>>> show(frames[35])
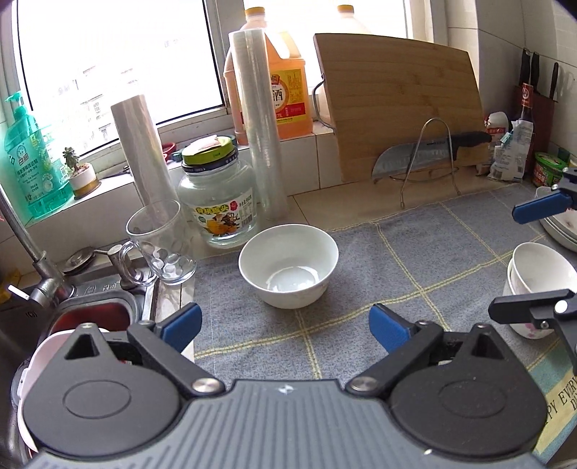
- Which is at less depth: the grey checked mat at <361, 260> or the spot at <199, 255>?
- The grey checked mat at <361, 260>.
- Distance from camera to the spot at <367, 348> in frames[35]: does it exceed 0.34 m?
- No.
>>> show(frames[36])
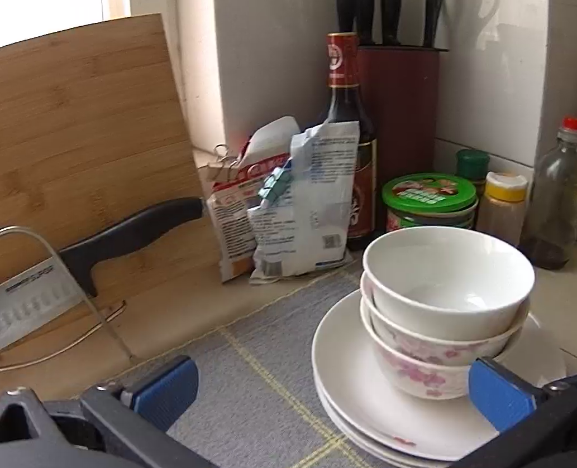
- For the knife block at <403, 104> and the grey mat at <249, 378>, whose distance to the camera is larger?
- The knife block.
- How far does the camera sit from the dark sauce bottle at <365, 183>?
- 0.439 m.
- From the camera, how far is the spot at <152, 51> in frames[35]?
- 0.391 m.
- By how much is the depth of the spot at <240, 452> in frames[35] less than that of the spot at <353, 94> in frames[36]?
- 0.374 m.
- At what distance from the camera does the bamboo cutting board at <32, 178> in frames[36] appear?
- 0.297 m.
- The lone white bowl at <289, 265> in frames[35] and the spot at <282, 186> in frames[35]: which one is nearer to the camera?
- The lone white bowl at <289, 265> in frames[35].
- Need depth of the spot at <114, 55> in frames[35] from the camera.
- 0.370 m.
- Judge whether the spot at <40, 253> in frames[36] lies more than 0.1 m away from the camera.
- Yes.
